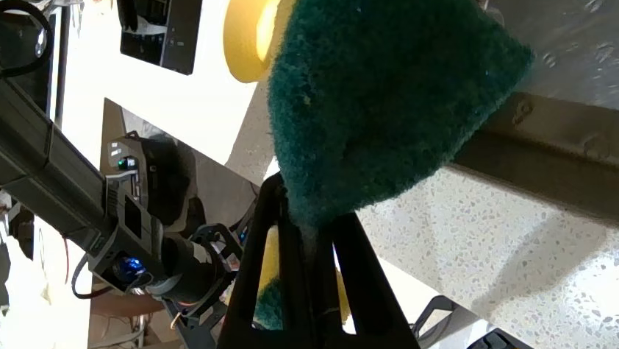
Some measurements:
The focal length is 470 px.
**Quick one: depth of the spot at (404, 247), in centimetres? Reply in plain English.**
Approximately 43 cm.

**What distance is the spot at (606, 245) from the camera at, in centimetres? Reply in plain English.**
The spot at (606, 245) sits about 31 cm away.

**delta depth the spot at (154, 180) vs the spot at (581, 130), in centimetres? Reply in plain English.**
About 193 cm.

**Quick sanity check: the spot at (206, 193) more than 130 cm out from the camera? Write 1 for yes and 0 for no.**
1

**Where along the depth axis is the spot at (613, 170), counting from the camera, in centimetres? Reply in plain English.**
I'd estimate 49 cm.

